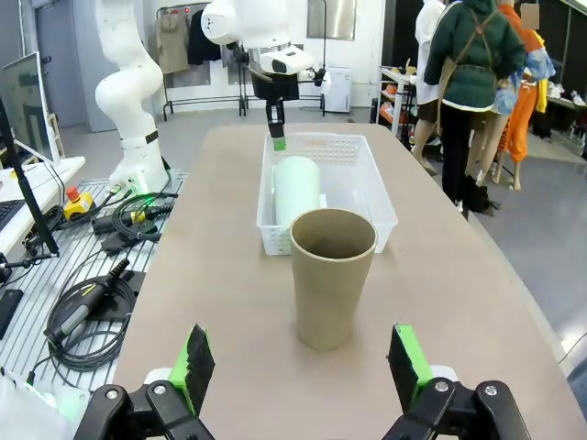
Q: Destination is the tan cup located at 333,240. Moving the basket located at 351,182 there: closer to the camera or farther from the camera?
A: closer
Q: With the gripper fingers opening to 20 cm, is the tan cup narrow enough to fit between them? True or false?
A: true
